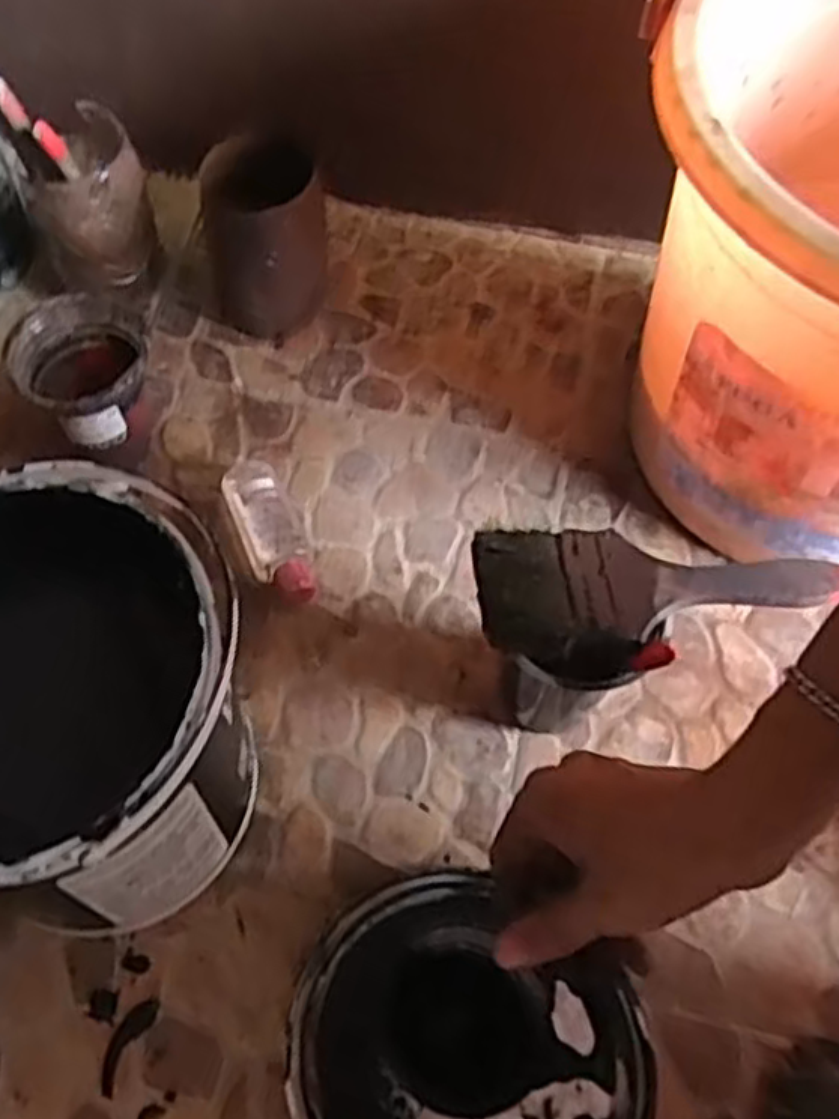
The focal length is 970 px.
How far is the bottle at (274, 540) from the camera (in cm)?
64.3
